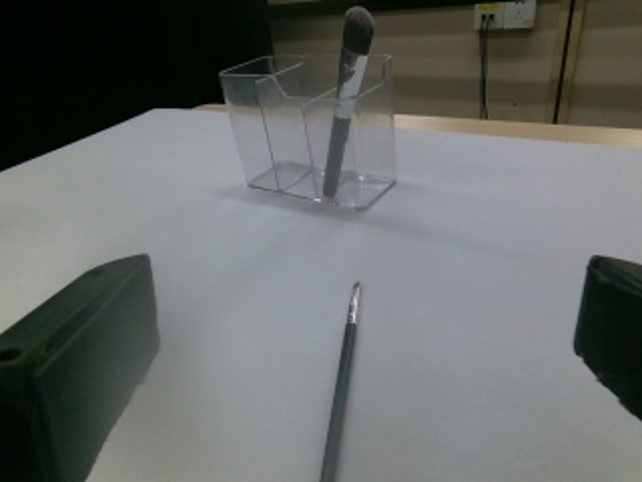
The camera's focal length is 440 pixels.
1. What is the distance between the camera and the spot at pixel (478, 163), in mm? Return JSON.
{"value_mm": 369}
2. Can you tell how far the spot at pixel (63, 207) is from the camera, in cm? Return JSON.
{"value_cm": 41.6}
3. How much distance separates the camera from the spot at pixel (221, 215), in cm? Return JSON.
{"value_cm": 35.6}
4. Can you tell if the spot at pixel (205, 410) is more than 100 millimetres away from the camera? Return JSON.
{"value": true}
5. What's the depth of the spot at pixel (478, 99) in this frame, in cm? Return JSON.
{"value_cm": 145.7}
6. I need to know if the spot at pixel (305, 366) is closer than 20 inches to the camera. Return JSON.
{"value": true}
